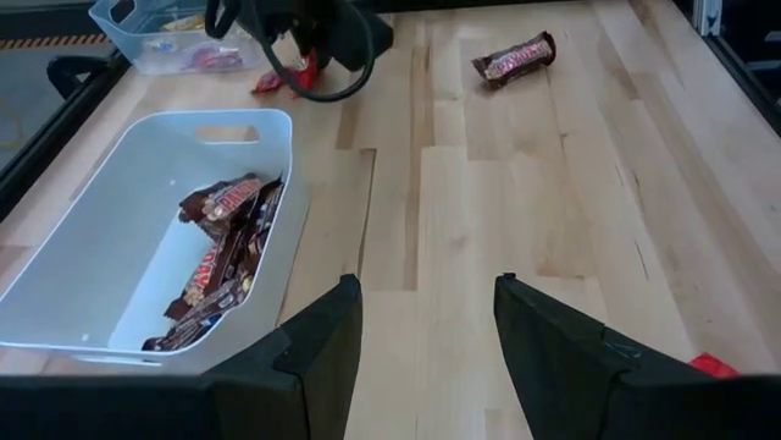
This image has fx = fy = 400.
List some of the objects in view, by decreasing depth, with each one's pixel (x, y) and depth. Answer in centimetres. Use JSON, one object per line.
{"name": "red candy wrapper", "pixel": [209, 58], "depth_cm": 49.2}
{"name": "white plastic bin", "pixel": [139, 36], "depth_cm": 47.1}
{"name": "brown candy bar", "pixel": [500, 67], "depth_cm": 42.2}
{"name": "brown candy bar", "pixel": [269, 209], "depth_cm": 30.6}
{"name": "white plastic bin", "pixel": [101, 284], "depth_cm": 28.4}
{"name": "brown candy bar", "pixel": [214, 208], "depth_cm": 28.3}
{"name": "brown candy bar", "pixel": [232, 293], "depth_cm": 26.6}

